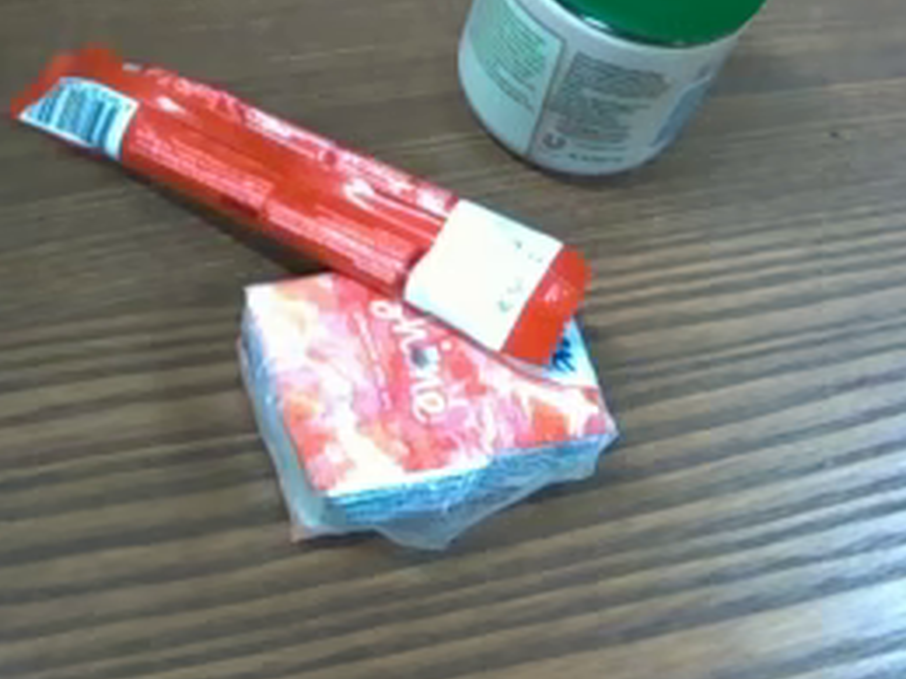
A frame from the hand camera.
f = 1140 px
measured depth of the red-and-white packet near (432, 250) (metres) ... 0.25
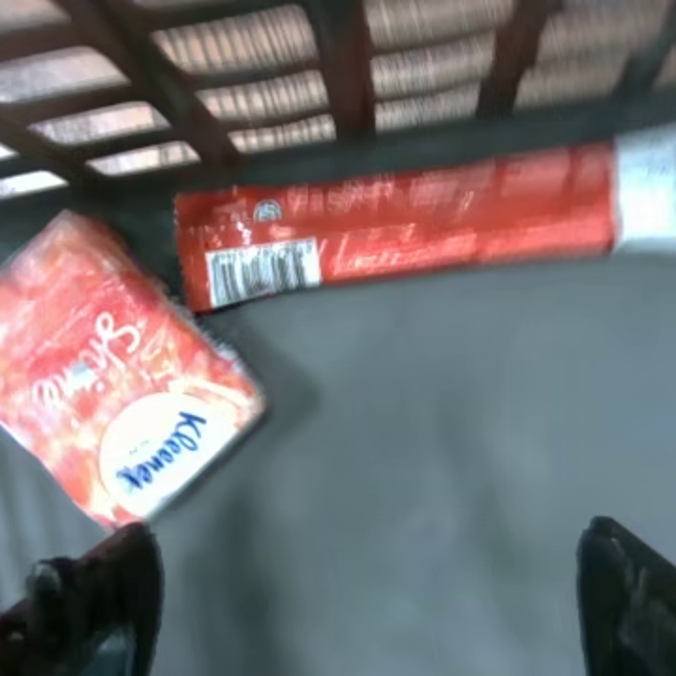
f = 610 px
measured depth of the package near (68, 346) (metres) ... 0.16
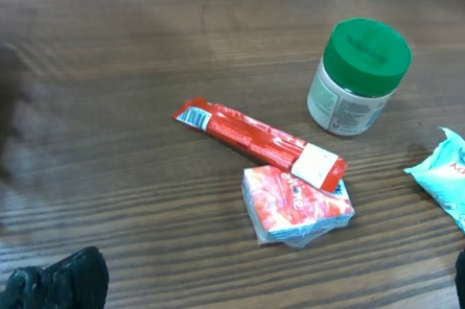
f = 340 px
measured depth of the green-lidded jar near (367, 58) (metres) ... 0.25
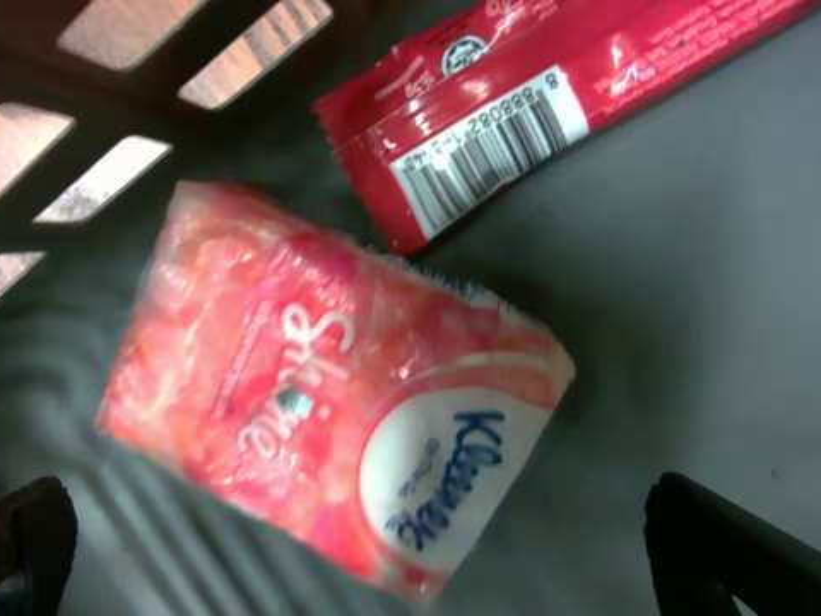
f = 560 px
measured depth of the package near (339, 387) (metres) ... 0.09
